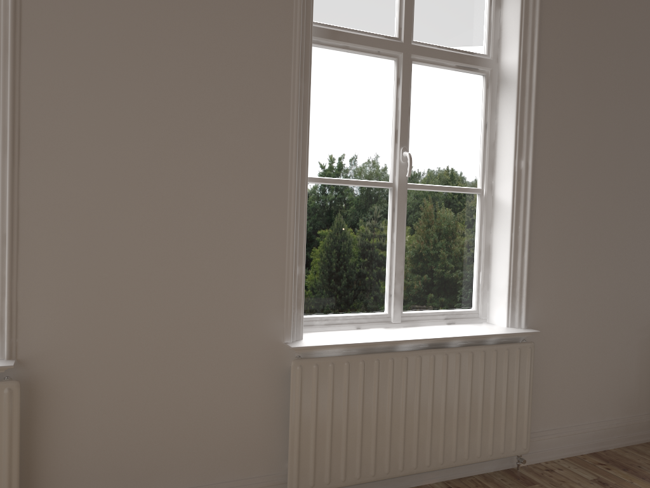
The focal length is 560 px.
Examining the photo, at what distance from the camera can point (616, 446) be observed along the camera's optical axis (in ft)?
9.78

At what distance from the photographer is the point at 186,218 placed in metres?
2.03

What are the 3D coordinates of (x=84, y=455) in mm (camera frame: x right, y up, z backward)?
(-825, -723, -1929)

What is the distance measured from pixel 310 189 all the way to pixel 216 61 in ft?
2.20

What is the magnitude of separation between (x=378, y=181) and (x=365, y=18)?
73cm

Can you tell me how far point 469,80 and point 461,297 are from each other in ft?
3.52

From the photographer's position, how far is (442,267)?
2.75 meters

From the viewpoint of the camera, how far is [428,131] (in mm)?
2684

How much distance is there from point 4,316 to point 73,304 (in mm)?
206

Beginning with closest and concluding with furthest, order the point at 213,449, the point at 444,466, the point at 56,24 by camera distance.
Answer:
the point at 56,24
the point at 213,449
the point at 444,466

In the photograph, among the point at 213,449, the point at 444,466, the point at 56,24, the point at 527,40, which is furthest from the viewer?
the point at 527,40

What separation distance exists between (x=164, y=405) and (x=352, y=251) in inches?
40.5

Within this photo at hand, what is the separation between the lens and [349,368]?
2.24m

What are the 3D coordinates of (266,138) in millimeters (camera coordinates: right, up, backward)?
(-223, 402, -2140)

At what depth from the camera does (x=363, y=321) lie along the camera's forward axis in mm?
2564

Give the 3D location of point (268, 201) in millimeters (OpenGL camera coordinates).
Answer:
(-217, 162, -2155)

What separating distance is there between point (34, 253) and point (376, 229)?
1.41 meters

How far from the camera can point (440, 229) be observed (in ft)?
8.99

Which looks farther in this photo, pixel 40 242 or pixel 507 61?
pixel 507 61

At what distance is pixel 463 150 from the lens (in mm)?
2772

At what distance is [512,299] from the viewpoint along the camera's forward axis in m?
2.70

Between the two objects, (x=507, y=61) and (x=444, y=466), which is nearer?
(x=444, y=466)

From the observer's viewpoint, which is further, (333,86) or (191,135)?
(333,86)
